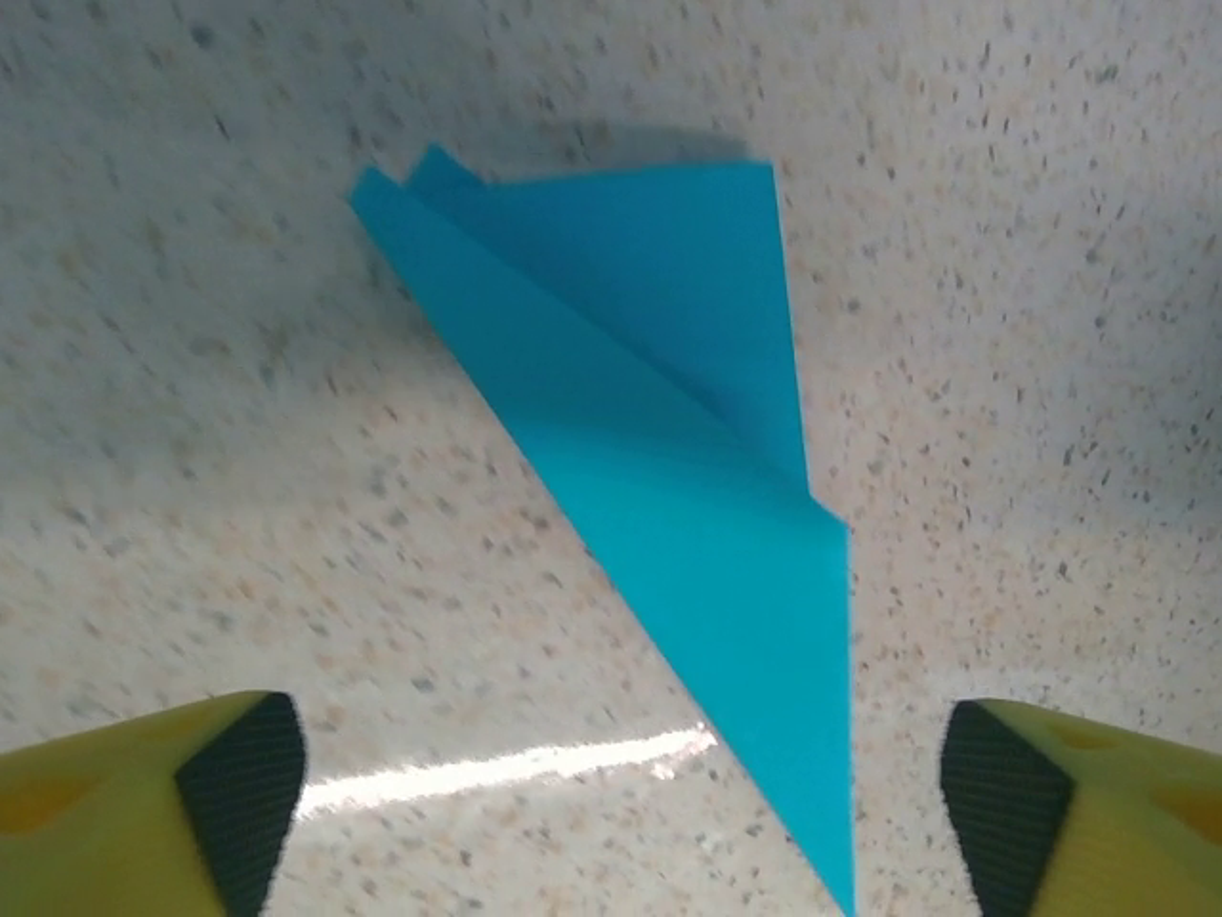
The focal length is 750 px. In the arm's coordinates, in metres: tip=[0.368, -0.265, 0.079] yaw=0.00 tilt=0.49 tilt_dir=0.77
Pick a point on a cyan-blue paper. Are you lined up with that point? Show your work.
Cyan-blue paper: pixel (608, 304)
Spot straight below the gripper: (509, 580)
Offset right in the picture ≈ 0.021 m
Offset up in the picture ≈ 0.056 m
Picture right, in the arm's axes = (cos(yaw), sin(yaw)) = (cos(0.00), sin(0.00)) = (1.000, 0.000)
Picture up, in the arm's axes = (-sin(yaw), cos(yaw)) = (0.000, 1.000)
Move = offset right · picture right + offset up · picture up = 0.021 · (1.000, 0.000) + 0.056 · (0.000, 1.000) = (0.021, 0.056) m
Target = tip + move = (0.368, -0.265) + (0.021, 0.056) = (0.389, -0.209) m
Length of the move = √(0.021² + 0.056²) = 0.060 m
Lined up (within 0.02 m)? 0.060 ≥ 0.02, so no
